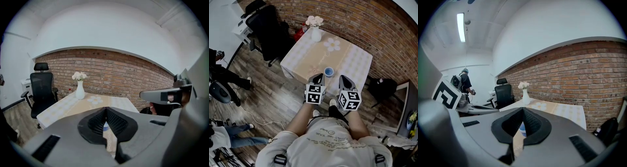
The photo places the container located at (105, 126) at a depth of 192 mm.
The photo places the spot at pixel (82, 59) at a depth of 758 mm.
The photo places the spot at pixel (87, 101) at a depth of 492 mm.
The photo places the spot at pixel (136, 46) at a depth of 574 mm.
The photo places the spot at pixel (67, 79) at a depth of 827 mm.
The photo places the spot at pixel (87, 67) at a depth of 783 mm.
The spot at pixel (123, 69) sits 783 mm from the camera.
